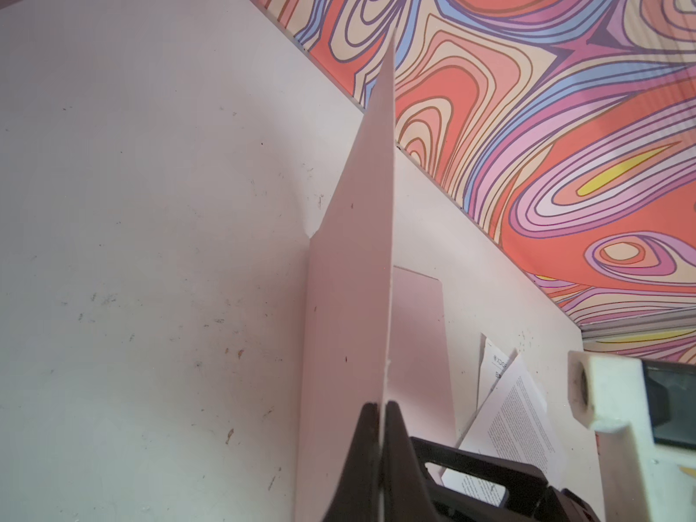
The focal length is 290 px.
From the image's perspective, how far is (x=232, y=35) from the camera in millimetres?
397

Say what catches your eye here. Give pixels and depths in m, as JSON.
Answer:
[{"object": "files", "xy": [514, 416], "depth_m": 0.483}]

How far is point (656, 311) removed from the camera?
0.660m

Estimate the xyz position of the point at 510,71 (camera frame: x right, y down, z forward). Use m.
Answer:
(0.250, -0.270, 0.420)

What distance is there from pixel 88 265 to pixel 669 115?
28.61 inches

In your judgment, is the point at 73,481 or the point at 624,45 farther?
the point at 624,45

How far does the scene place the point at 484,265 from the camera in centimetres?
57.7

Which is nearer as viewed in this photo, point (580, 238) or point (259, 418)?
point (259, 418)

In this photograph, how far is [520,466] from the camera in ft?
0.495

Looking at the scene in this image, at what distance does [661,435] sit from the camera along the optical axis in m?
0.097

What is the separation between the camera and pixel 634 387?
0.104 m

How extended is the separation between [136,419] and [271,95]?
0.365m

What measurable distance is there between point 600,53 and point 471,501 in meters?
0.532

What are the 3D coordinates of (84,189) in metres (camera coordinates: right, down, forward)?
(-0.217, -0.056, 0.264)

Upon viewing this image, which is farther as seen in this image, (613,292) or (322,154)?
(613,292)

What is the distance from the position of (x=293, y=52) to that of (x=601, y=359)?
51.5 centimetres

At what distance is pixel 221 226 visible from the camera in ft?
1.032

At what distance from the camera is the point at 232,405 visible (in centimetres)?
27.3
